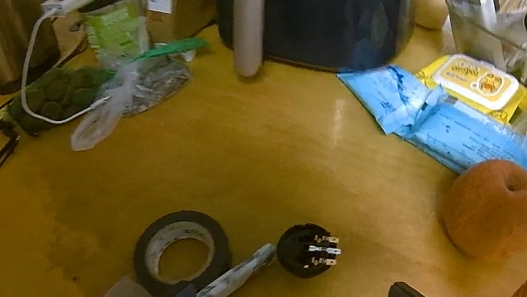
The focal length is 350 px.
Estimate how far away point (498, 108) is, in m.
0.314
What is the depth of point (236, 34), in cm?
34.0
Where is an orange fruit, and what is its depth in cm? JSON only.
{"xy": [492, 208], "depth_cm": 21.5}
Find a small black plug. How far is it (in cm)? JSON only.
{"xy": [307, 251], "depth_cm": 24.0}
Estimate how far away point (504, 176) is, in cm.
22.1
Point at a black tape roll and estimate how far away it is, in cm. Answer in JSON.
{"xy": [181, 248], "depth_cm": 26.6}
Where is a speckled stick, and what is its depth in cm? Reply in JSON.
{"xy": [234, 278], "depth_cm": 23.1}
